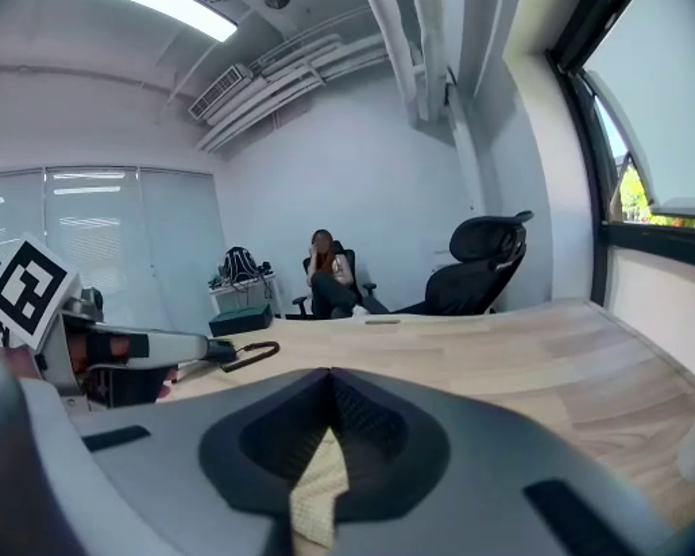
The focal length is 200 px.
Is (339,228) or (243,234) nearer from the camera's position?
(339,228)

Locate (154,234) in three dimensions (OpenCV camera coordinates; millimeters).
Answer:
(-2081, -457, 1618)

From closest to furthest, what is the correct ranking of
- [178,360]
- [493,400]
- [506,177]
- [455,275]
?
[178,360]
[493,400]
[455,275]
[506,177]

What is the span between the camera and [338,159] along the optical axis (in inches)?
74.38

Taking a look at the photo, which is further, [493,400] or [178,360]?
[493,400]

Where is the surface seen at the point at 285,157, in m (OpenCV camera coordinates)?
(-0.708, -1.412, 2.069)

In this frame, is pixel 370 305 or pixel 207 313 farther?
pixel 207 313

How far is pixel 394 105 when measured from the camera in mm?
1587

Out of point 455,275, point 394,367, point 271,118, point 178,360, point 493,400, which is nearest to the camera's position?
point 178,360

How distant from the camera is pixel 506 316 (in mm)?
502

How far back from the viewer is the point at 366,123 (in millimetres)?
1715

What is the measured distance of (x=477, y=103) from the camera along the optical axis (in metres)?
1.077

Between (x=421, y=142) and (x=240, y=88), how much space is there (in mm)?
1918

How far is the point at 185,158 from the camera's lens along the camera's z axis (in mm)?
1890

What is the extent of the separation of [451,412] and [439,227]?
1900 mm

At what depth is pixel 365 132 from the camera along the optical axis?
174.4cm

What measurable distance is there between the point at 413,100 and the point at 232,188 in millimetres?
2437

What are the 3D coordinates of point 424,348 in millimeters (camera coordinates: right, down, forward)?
(184, 169, 462)

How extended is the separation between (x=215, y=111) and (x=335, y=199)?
5.952 feet

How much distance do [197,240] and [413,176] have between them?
8.371ft

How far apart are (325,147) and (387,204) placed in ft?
3.002

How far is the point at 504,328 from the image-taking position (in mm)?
451

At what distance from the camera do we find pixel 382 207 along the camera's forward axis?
1854 mm
